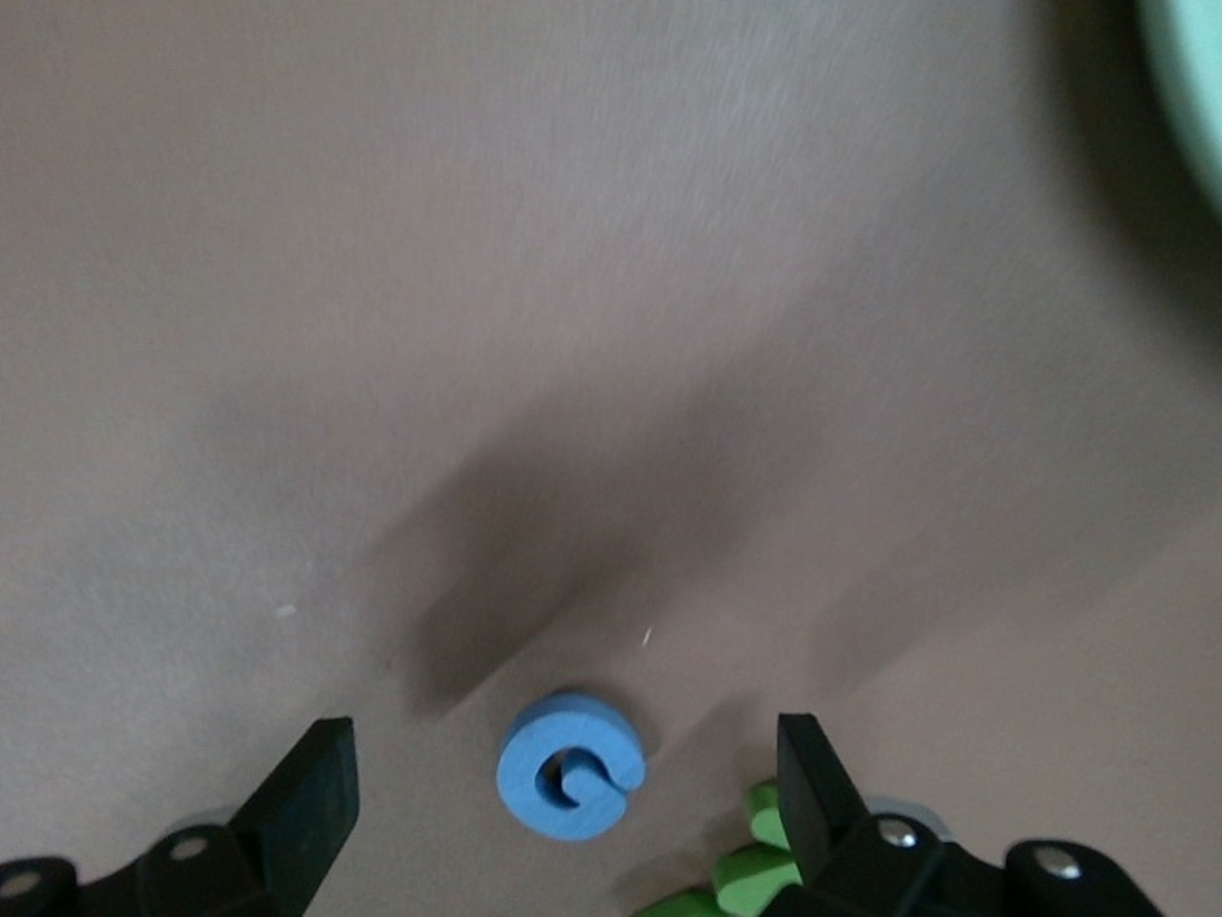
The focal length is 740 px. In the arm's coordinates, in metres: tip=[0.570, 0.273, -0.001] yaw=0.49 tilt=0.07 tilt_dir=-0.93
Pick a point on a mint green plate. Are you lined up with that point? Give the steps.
Mint green plate: pixel (1190, 90)
Spot straight below the gripper: (566, 730)
Error right in the image: about 0.107 m
Error up in the image: about 0.126 m
Image right, in the arm's axes = (cos(yaw), sin(yaw)) = (cos(0.49), sin(0.49)) = (0.882, 0.471)
Image up, in the arm's axes = (-sin(yaw), cos(yaw)) = (-0.471, 0.882)
Move = error right * image right + error up * image up = 0.107 * (0.882, 0.471) + 0.126 * (-0.471, 0.882) = (0.035, 0.162) m
New position = tip + move = (0.570, 0.273) + (0.035, 0.162) = (0.605, 0.435) m
Length of the move = sqrt(0.035^2 + 0.162^2) = 0.166 m
Lined up (within 0.02 m)? 0.166 >= 0.02, so no
